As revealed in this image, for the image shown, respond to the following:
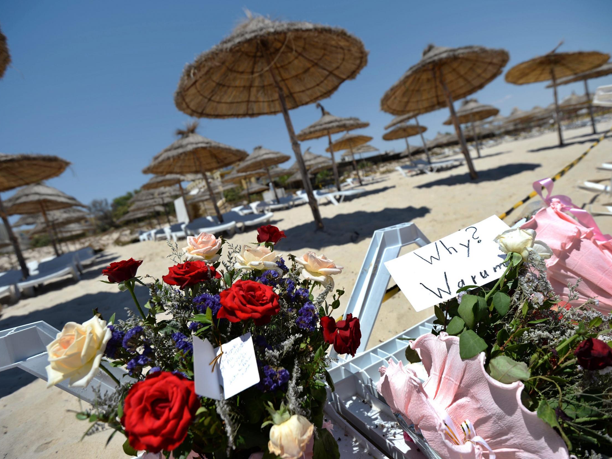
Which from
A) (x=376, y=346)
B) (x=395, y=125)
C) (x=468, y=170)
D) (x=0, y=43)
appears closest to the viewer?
(x=376, y=346)

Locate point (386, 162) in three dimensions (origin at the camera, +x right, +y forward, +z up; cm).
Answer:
(862, 3077, 727)

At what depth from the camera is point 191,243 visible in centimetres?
84

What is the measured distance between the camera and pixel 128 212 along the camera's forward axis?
17917 mm

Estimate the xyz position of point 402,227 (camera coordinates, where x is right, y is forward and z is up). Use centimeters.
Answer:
(39, 117, 1)

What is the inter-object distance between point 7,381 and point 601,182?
25.7ft

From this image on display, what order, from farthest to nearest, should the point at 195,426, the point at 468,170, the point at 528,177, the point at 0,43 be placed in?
the point at 468,170, the point at 528,177, the point at 0,43, the point at 195,426

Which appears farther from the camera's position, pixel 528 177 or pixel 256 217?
pixel 256 217

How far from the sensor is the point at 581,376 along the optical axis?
0.60 m

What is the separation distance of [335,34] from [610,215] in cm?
381

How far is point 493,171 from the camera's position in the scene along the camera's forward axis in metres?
7.97

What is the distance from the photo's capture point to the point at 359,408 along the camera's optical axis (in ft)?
3.04

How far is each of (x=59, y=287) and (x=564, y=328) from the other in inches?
325

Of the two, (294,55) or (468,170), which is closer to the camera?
(294,55)

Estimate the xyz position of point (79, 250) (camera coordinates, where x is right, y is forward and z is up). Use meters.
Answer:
(-6.96, 8.42, -0.65)

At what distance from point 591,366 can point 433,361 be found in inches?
11.0

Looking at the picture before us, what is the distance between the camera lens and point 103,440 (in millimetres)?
1282

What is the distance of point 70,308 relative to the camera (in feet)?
13.6

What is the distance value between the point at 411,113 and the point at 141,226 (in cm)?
2005

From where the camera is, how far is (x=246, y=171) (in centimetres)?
1381

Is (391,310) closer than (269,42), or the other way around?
(391,310)

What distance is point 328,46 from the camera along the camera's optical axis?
4.73 meters

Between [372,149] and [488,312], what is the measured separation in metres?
20.2
